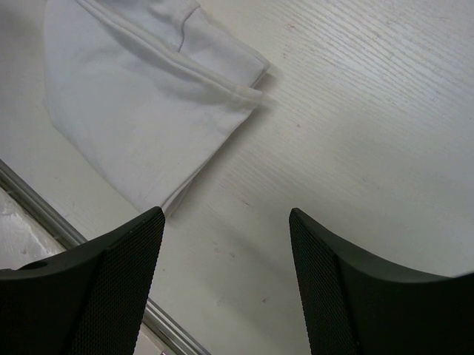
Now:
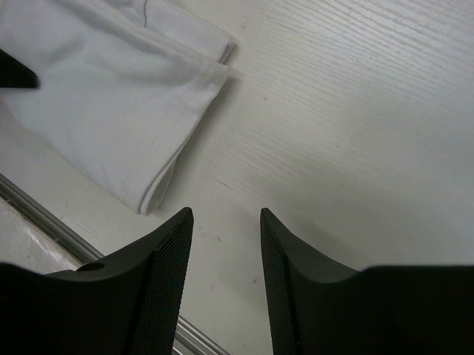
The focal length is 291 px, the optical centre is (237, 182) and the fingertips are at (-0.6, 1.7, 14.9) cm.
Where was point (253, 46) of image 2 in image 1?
[292, 75]
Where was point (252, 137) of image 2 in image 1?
[279, 160]
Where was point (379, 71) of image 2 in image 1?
[412, 115]
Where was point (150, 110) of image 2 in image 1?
[177, 123]
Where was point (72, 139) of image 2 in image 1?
[95, 140]
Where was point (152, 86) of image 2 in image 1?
[183, 101]
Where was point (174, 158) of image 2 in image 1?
[197, 171]
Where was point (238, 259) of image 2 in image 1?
[249, 278]
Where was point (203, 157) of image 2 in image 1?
[226, 173]
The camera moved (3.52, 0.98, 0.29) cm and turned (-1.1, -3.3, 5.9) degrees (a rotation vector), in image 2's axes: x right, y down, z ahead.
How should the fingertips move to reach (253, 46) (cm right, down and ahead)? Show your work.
Match in image 1: (292, 75)
Lens distortion: small
Without the rotation = (292, 75) rotated by (1.1, 3.3, -5.9) degrees = (298, 61)
Shift in x = 298 - 253 = 45 px
Pixels from centre = 298 - 237 = 61 px
Depth = (focal length * move right - pixels from centre * move ahead) / shift = (291 * 3.52 - 61 * 0.29) / 45 = (1024.32 - 17.69) / 45 = 1006.63 / 45 = 22.4 cm
Right of the camera = (x - centre x) * depth / focal length = (253 - 237) * 22.4 / 291 = 1.2 cm
Down from the camera = (y - centre y) * depth / focal length = (46 - 182) * 22.4 / 291 = -10.5 cm
Offset = (right, down, depth) - fingertips = (1.2, -10.5, 22.4) - (-0.6, 1.7, 14.9) = (1.8, -12.2, 7.5) cm
Between the fingers? no
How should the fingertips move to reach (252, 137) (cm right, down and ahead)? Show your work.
Match in image 1: (279, 160)
Lens distortion: small
Without the rotation = (279, 160) rotated by (1.1, 3.3, -5.9) degrees = (294, 149)
Shift in x = 294 - 252 = 42 px
Pixels from centre = 294 - 237 = 57 px
Depth = (focal length * move right - pixels from centre * move ahead) / shift = (291 * 3.52 - 57 * 0.29) / 42 = (1024.32 - 16.53) / 42 = 1007.79 / 42 = 24.0 cm
Right of the camera = (x - centre x) * depth / focal length = (252 - 237) * 24.0 / 291 = 1.2 cm
Down from the camera = (y - centre y) * depth / focal length = (137 - 182) * 24.0 / 291 = -3.7 cm
Offset = (right, down, depth) - fingertips = (1.2, -3.7, 24.0) - (-0.6, 1.7, 14.9) = (1.8, -5.4, 9.1) cm
Between the fingers? no
